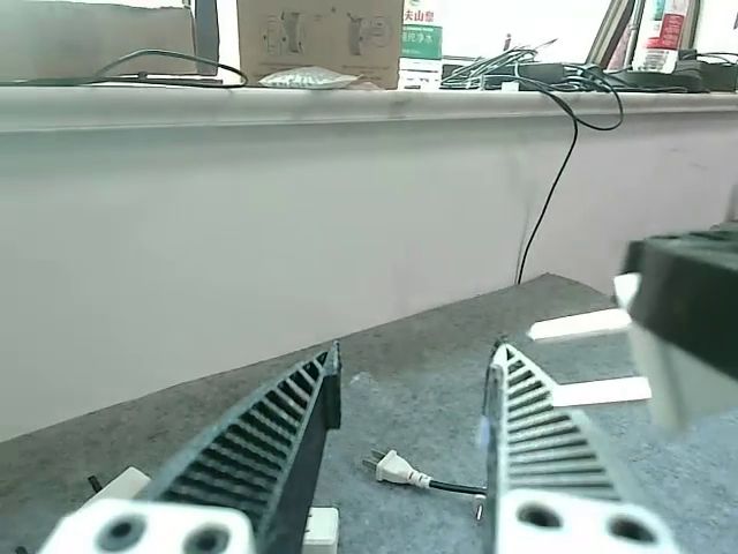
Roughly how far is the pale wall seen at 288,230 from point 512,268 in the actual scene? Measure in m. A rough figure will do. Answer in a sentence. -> The direct distance between the pale wall seen at 288,230 and point 512,268 works out to 0.35 m.
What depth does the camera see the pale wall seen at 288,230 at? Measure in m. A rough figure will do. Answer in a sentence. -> The photo places the pale wall seen at 288,230 at a depth of 0.54 m.
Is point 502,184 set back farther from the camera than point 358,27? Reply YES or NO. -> YES
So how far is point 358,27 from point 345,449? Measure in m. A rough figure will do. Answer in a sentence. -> The actual distance between point 358,27 and point 345,449 is close to 0.40 m.
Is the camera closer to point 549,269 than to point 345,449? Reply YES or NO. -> NO
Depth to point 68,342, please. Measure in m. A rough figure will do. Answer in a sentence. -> Point 68,342 has a depth from the camera of 0.45 m.
